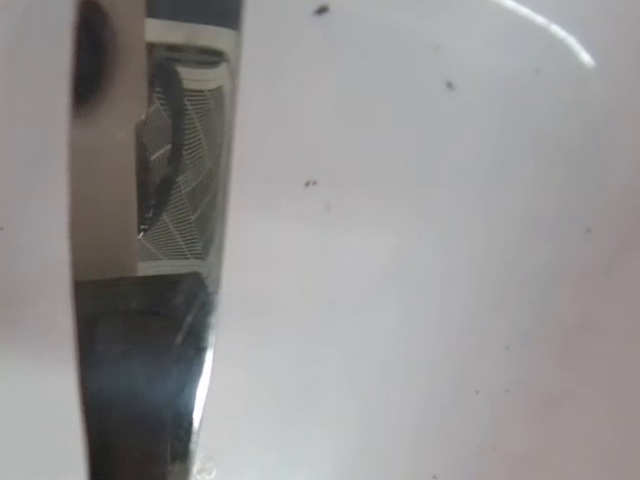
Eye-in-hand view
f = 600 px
Can you tell me which is farther away, pixel (315, 143) or pixel (552, 369)? Answer: pixel (552, 369)
Less than 60 mm between the lens and pixel (284, 342)? Answer: no
Using depth, how far is pixel (336, 442) from pixel (284, 342)? Answer: 28 mm
what is distance of pixel (336, 442) to the camera Answer: 151 mm
What's the distance to pixel (440, 38) from the camera position? Answer: 145 mm
